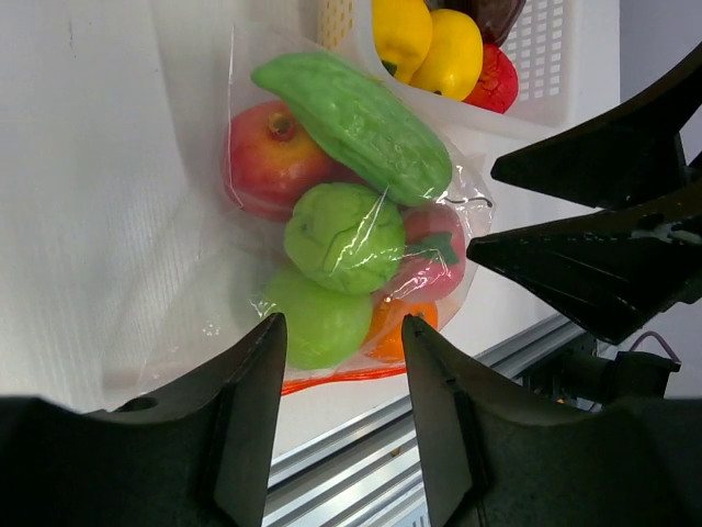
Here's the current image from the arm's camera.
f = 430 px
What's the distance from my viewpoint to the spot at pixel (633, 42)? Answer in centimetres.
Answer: 72.0 centimetres
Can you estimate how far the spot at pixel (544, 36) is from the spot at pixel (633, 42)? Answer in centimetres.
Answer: 46.1 centimetres
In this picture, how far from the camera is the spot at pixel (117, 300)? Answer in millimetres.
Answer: 268 millimetres
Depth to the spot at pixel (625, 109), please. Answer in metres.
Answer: 0.216 metres
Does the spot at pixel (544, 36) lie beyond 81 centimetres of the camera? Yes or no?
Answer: No
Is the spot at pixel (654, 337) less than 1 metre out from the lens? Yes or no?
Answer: Yes
